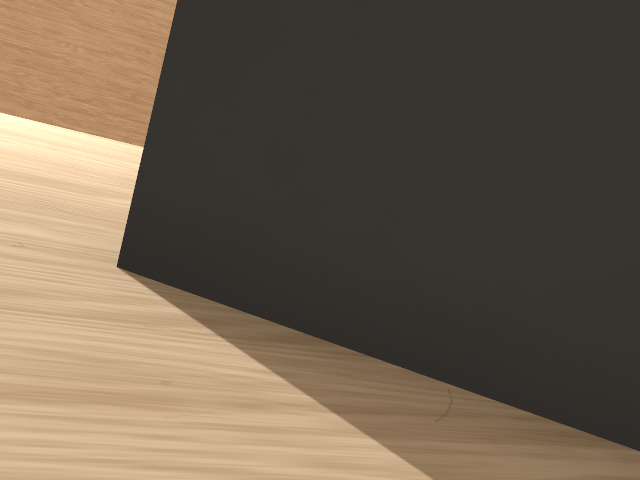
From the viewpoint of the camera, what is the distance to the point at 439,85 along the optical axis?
0.19 m

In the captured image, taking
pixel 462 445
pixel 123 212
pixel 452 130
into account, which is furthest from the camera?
pixel 123 212

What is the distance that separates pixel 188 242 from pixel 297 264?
40 mm

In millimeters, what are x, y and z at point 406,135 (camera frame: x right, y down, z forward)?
(27, -33, 196)

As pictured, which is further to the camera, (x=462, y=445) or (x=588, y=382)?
(x=588, y=382)

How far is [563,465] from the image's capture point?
6.58 inches

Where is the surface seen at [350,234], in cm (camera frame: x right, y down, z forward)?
(1.0, -0.2, 20.4)

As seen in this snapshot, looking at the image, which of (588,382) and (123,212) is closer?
(588,382)

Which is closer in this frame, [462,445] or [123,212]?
[462,445]

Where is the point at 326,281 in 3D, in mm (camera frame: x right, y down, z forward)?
(2, 14, 207)

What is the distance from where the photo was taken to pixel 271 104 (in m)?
0.20

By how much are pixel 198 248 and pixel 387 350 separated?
0.243ft

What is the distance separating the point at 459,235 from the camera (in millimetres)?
196

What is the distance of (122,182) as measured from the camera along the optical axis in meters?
0.39

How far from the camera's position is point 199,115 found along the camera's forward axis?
21.0 cm

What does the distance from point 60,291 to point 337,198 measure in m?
0.09

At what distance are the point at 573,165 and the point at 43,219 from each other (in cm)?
20.5

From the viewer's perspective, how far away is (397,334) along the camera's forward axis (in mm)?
204

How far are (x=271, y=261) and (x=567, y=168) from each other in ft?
0.33

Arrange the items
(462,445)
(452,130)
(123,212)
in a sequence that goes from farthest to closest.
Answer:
(123,212) → (452,130) → (462,445)

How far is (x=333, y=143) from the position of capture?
201 mm

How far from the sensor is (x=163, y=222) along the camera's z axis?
217 millimetres

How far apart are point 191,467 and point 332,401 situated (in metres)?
0.05
